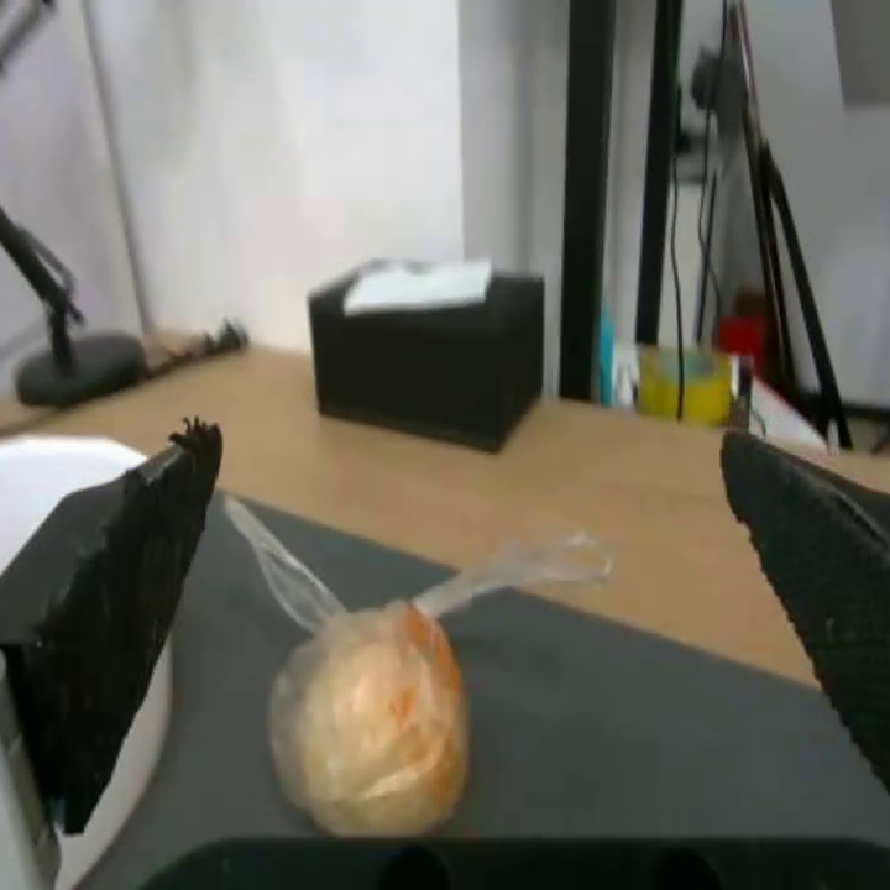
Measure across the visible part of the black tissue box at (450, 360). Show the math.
Physical span ≈ 22.0 cm
Opposite edges: (314, 357), (541, 363)
Apparent span = sqrt((541 - 314)^2 + (363 - 357)^2) = 227 px
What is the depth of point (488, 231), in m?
0.67
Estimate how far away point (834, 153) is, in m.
2.16
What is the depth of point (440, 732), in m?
0.25
